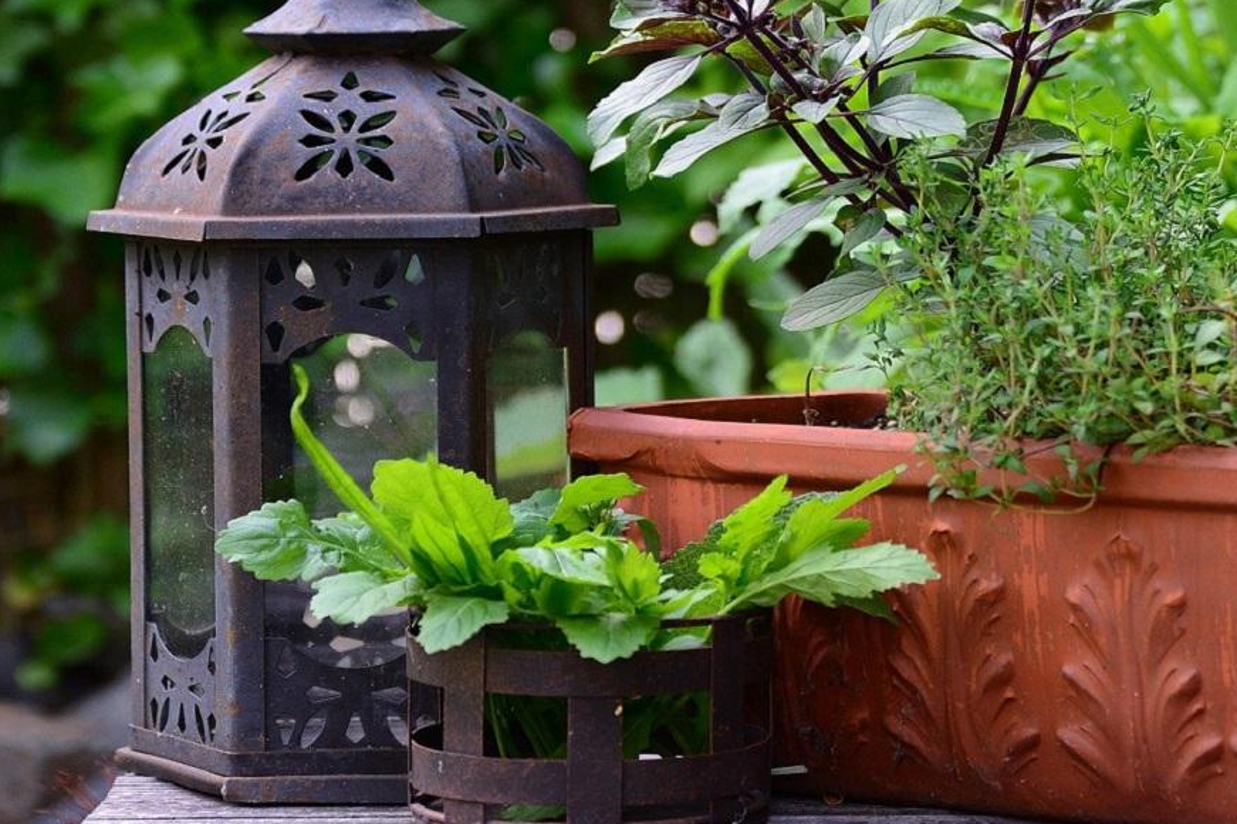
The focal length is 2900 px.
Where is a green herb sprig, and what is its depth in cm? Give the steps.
Position in the image: (556, 554)
Edge pixels: (218, 541), (933, 573)
Size in the image = sqrt((933 - 218)^2 + (573 - 541)^2) = 716 px
Physical size: about 25.3 cm
Distance = focal length * physical size / size in the image = 2900 * 25.3 / 716 = 102.5 cm
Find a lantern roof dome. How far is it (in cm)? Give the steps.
Position in the image: (351, 131)
Edge pixels: (138, 148), (551, 131)
Size in the image = sqrt((551 - 138)^2 + (148 - 131)^2) = 413 px
Physical size: about 16.0 cm
Distance = focal length * physical size / size in the image = 2900 * 16.0 / 413 = 112.3 cm
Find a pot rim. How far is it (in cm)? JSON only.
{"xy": [1125, 473], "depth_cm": 100.7}
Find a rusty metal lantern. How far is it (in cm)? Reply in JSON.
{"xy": [384, 338], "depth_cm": 110.5}
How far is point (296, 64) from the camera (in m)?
1.14
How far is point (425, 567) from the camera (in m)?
1.01
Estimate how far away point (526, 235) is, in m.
1.13
